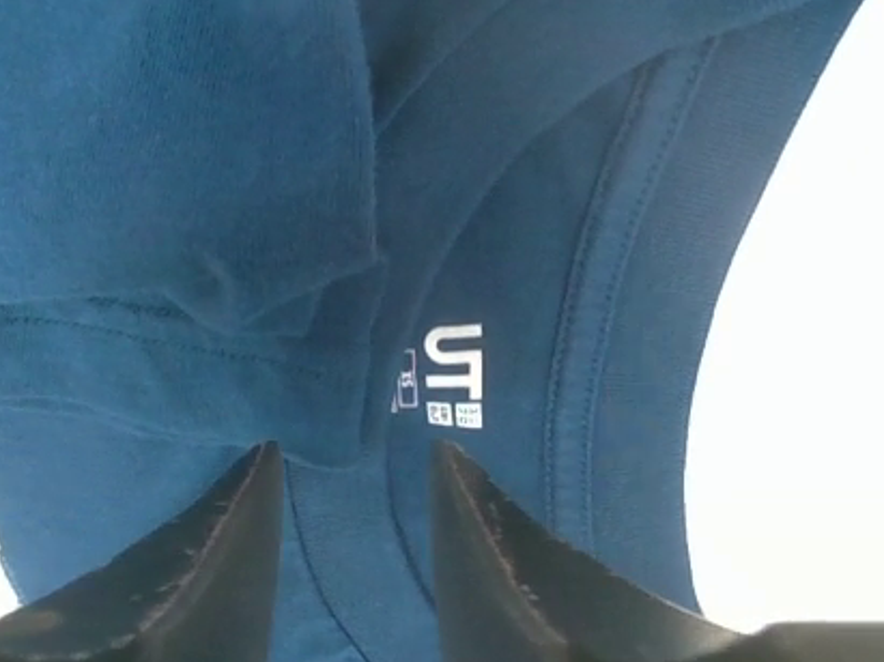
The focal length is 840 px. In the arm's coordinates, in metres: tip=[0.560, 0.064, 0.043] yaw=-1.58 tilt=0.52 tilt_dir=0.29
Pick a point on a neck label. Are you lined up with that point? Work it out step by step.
Neck label: pixel (444, 381)
Spot straight below the gripper: (364, 432)
Offset right in the picture ~ 0.015 m
Offset up in the picture ~ 0.009 m
Picture right, in the arm's axes = (cos(yaw), sin(yaw)) = (cos(-1.58), sin(-1.58)) = (-0.009, -1.000)
Picture up, in the arm's axes = (-sin(yaw), cos(yaw)) = (1.000, -0.009)
Move = offset right * picture right + offset up * picture up = 0.015 * (-0.009, -1.000) + 0.009 * (1.000, -0.009) = (0.009, -0.015) m
Target = tip + move = (0.560, 0.064) + (0.009, -0.015) = (0.569, 0.049) m
Length of the move = sqrt(0.009**2 + (-0.015)**2) = 0.017 m
Lined up (within 0.02 m)? 0.017 < 0.02, so yes
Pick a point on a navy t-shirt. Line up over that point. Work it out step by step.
Navy t-shirt: pixel (97, 108)
Spot straight below the gripper: (364, 432)
Offset right in the picture ~ -0.026 m
Offset up in the picture ~ 0.064 m
Picture right, in the arm's axes = (cos(yaw), sin(yaw)) = (cos(-1.58), sin(-1.58)) = (-0.009, -1.000)
Picture up, in the arm's axes = (-sin(yaw), cos(yaw)) = (1.000, -0.009)
Move = offset right * picture right + offset up * picture up = -0.026 * (-0.009, -1.000) + 0.064 * (1.000, -0.009) = (0.064, 0.025) m
Target = tip + move = (0.560, 0.064) + (0.064, 0.025) = (0.624, 0.089) m
Length of the move = sqrt(0.064**2 + 0.025**2) = 0.069 m
Lined up to begin with (within 0.02 m)? 0.069 >= 0.02, so no
